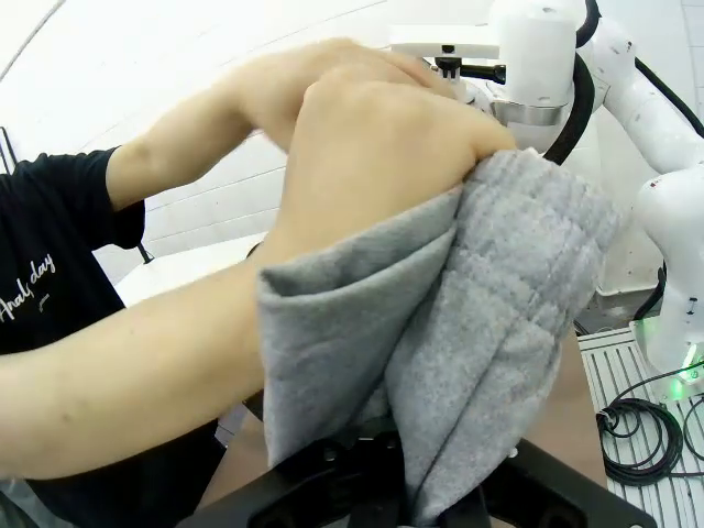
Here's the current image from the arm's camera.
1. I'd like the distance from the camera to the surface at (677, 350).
approximately 54 cm
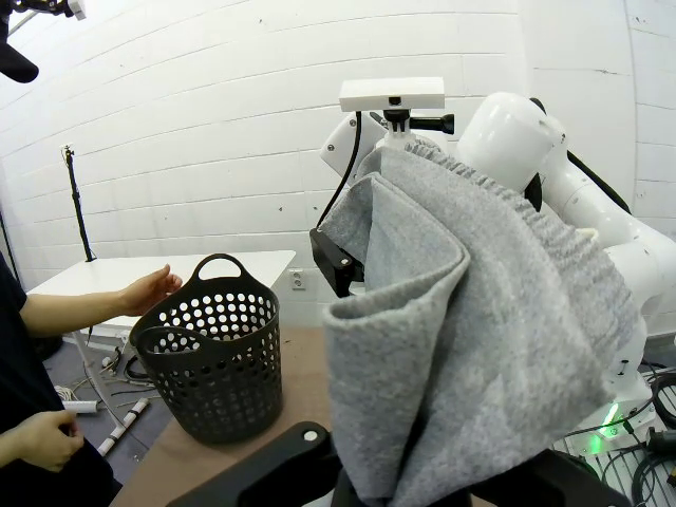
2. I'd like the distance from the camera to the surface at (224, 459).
approximately 52 cm
